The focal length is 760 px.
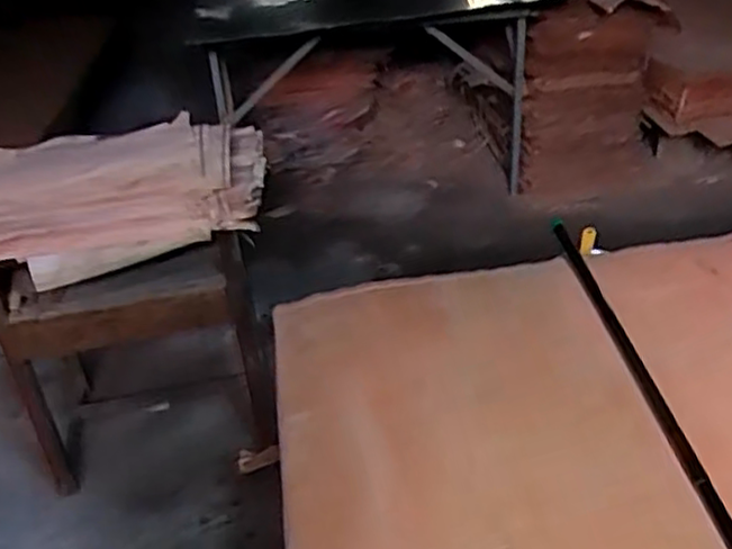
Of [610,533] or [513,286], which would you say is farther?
[513,286]

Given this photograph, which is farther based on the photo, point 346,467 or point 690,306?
point 690,306

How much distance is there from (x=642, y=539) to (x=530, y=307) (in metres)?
0.425

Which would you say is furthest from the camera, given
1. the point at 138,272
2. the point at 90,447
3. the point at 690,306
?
the point at 90,447

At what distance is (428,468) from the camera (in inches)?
36.73

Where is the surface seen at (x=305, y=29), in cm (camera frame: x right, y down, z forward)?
(-20.6, -82.9, 259.4)

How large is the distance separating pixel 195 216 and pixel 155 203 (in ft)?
0.284

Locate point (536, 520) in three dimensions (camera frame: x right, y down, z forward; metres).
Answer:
(0.186, 0.267, 0.829)

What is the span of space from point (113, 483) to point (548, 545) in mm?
1514

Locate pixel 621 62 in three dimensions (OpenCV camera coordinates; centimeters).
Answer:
(91.8, -76.2, 274.1)

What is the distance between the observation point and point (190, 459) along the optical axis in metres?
2.056

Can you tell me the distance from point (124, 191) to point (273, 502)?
0.803 metres

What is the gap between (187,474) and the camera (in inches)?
78.85

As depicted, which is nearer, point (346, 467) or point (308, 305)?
point (346, 467)

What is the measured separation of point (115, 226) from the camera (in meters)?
1.619

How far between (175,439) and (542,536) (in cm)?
153.9

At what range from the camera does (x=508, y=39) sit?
2.720m

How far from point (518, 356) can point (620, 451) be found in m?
0.212

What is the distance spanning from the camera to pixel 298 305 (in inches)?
48.03

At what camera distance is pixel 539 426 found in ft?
3.118

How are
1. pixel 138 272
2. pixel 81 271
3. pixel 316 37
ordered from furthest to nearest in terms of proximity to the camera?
pixel 316 37
pixel 138 272
pixel 81 271

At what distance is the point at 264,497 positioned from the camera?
1.862m

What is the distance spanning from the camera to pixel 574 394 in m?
0.980
